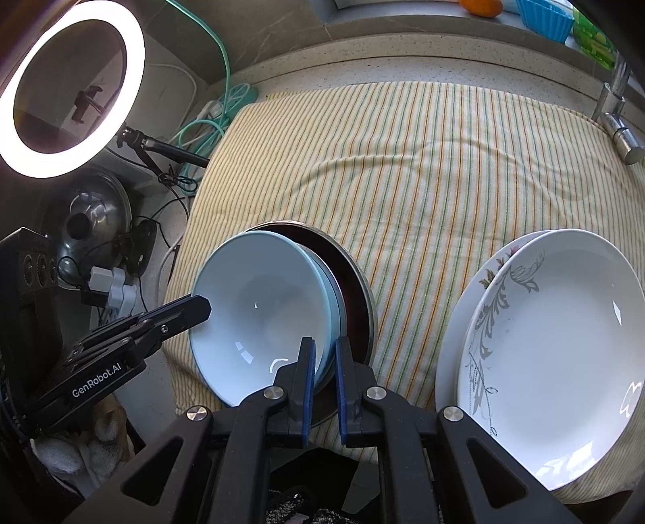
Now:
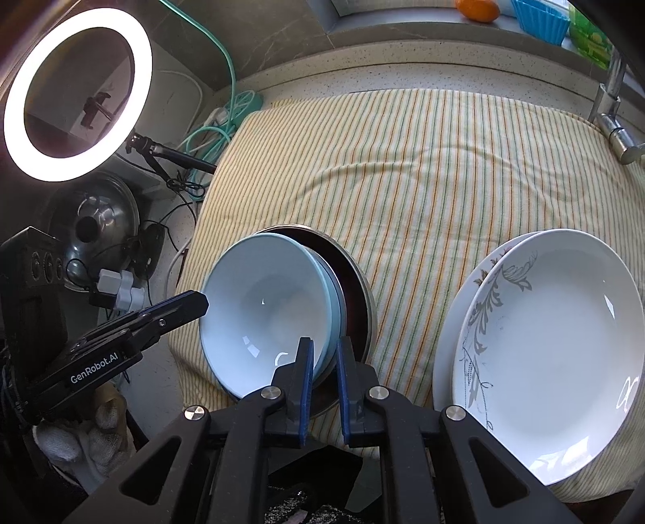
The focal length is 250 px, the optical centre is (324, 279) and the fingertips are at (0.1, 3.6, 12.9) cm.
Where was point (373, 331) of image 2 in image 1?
[373, 332]
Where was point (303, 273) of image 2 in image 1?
[299, 273]
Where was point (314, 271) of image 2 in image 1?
[311, 271]
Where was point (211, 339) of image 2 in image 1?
[202, 341]
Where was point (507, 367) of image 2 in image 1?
[513, 370]
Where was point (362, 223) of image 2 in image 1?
[360, 218]
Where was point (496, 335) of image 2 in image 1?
[501, 338]
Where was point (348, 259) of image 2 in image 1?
[346, 257]
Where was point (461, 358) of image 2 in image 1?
[467, 363]
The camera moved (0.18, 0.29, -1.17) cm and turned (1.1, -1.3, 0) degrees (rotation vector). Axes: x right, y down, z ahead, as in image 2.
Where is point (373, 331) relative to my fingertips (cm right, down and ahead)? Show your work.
Same point in image 1: (373, 332)
Lens distortion: small
Corrected for the turn = (373, 332) rotated by (-1.1, 1.3, 0) degrees = (379, 337)
Shift in x = 379 - 373 = 6 px, too small to triangulate
Depth: about 14.1 cm
Right of the camera: about 2.9 cm
Down from the camera: about 3.0 cm
Offset = (right, down, depth) - fingertips = (2.9, 3.0, 14.1) - (0.1, 3.6, 12.9) = (2.8, -0.6, 1.2) cm
Would closing now pinch that exact spot? maybe
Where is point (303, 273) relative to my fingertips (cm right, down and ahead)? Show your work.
Same point in image 1: (299, 273)
Lens distortion: small
Corrected for the turn = (299, 273) rotated by (-1.1, 1.3, 0) degrees = (305, 278)
Shift in y = 278 - 273 = 5 px, too small to triangulate
Depth: about 15.4 cm
Right of the camera = (x - centre x) * depth / focal length = (303 - 324) * 15.4 / 250 = -1.3 cm
Down from the camera = (y - centre y) * depth / focal length = (273 - 279) * 15.4 / 250 = -0.4 cm
Offset = (right, down, depth) - fingertips = (-1.3, -0.4, 15.4) - (0.1, 3.6, 12.9) = (-1.4, -4.0, 2.5) cm
Would closing now pinch that exact spot? no
